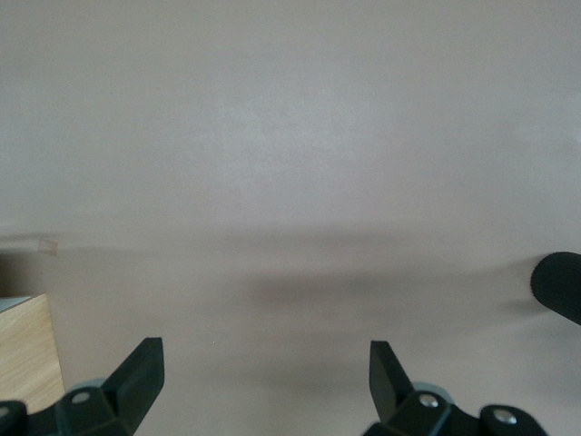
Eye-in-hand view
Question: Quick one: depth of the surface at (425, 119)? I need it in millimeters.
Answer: 524 millimeters.

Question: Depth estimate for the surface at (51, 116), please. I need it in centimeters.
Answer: 52.6 centimeters.

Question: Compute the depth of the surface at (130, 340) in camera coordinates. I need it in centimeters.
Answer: 56.6 centimeters.

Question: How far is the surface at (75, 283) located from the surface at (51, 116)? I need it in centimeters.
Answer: 26.0 centimeters.

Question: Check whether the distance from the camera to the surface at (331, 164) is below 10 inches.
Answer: No.

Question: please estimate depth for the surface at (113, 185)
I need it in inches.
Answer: 21.2 inches.

